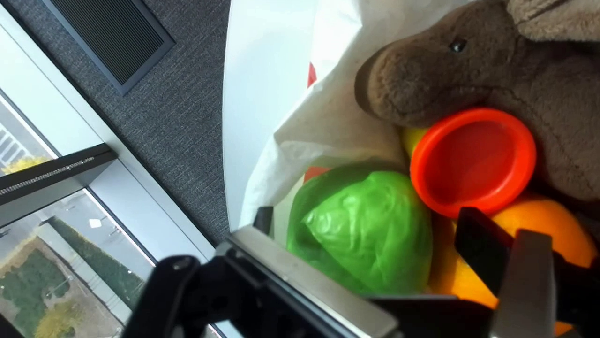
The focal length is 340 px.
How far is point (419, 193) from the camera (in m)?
0.155
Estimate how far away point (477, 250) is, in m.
0.144
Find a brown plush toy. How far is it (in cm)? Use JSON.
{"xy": [505, 57], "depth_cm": 13.2}
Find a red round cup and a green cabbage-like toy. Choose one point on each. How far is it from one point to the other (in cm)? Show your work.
Red round cup: at (474, 156), depth ≈ 15.0 cm
Green cabbage-like toy: at (359, 229), depth ≈ 15.3 cm
Difference in the image plane ≈ 5.9 cm
Depth difference = 15.3 − 15.0 = 0.3 cm
Straight-line distance = √(difference in the image plane² + depth difference²) = √(5.9² + 0.3²) = 5.9 cm
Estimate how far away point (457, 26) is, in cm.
13.5
